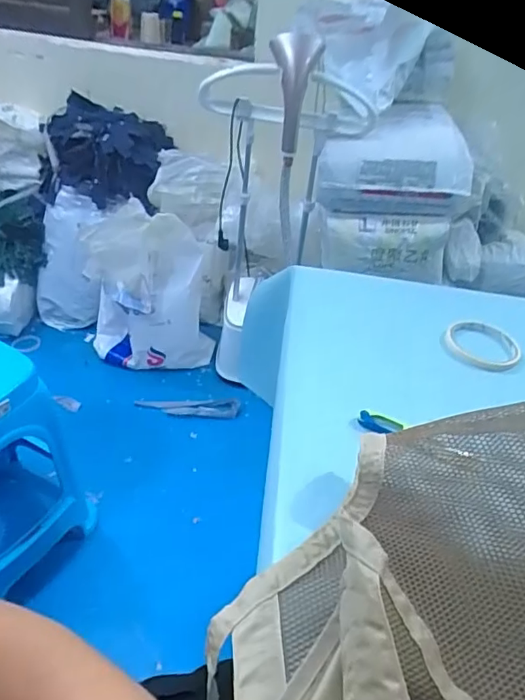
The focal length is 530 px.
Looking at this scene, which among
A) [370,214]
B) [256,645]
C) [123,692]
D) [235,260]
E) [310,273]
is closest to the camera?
[123,692]

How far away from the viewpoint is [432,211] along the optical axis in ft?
4.651

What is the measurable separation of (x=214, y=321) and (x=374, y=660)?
1.757 metres

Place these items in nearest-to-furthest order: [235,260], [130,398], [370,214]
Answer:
[370,214]
[130,398]
[235,260]

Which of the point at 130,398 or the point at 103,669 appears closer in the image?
the point at 103,669

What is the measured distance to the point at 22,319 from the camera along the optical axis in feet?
5.939

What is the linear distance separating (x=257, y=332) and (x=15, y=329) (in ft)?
2.854

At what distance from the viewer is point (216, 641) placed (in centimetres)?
35.9

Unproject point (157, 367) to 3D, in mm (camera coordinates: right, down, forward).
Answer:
(-343, 58, 1720)

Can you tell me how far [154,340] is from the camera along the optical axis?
66.19 inches

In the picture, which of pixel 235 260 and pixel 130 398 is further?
pixel 235 260

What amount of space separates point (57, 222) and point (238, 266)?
2.066ft

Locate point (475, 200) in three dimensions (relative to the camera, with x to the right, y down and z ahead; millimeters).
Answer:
(590, -414, 1463)

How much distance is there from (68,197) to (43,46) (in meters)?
0.558

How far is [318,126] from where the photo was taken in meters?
1.369

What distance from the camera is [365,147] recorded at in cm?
136.0

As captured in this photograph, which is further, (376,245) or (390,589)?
(376,245)

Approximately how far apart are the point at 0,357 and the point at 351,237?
932mm

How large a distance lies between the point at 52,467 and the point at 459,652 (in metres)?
1.190

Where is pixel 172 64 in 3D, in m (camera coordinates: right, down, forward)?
(-0.255, -0.810, 1.502)

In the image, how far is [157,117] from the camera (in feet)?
5.822

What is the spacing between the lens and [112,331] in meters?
1.768

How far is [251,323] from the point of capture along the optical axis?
4.948 feet
